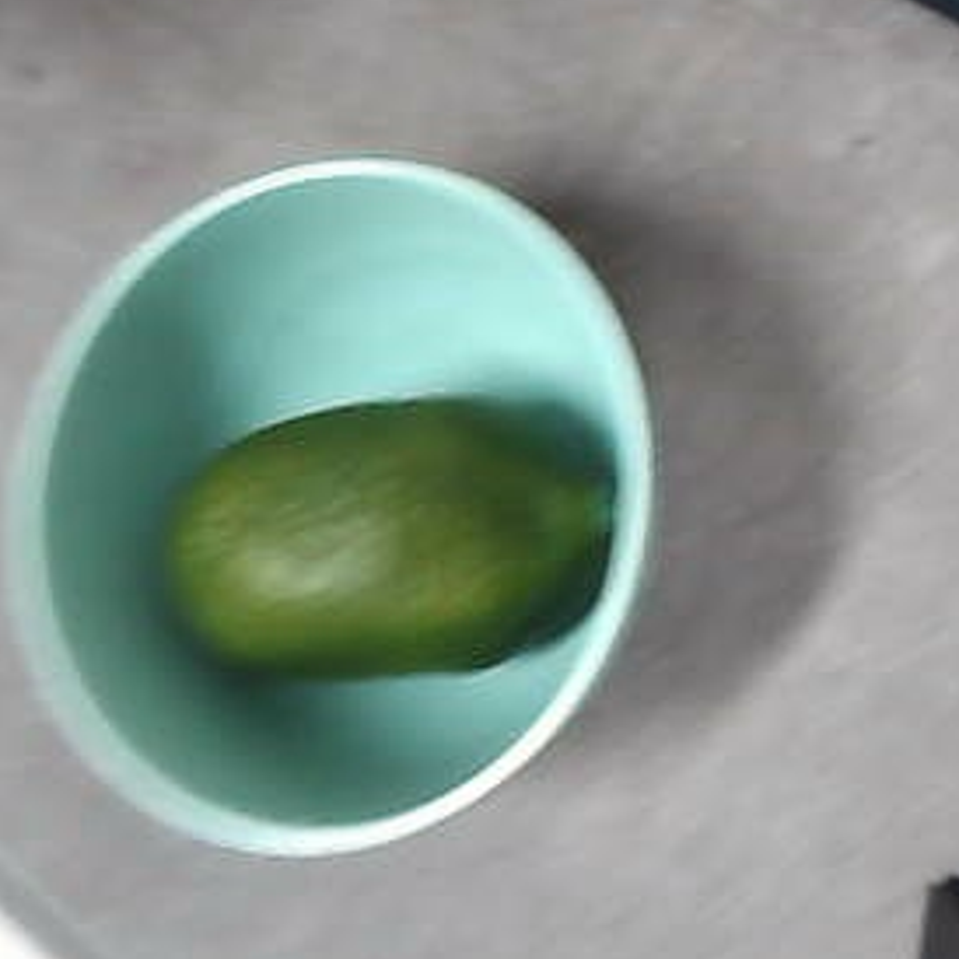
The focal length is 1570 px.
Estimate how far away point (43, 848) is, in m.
0.353
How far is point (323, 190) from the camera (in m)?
0.289
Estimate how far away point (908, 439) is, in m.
0.295
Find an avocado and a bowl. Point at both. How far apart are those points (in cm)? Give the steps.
Avocado: pixel (379, 533), depth ≈ 28.1 cm
Bowl: pixel (316, 260), depth ≈ 30.6 cm
Difference across the image ≈ 5.5 cm
Depth difference = 30.6 − 28.1 = 2.5 cm
Distance = √(difference across the image² + depth difference²) = √(5.5² + 2.5²) = 6.0 cm
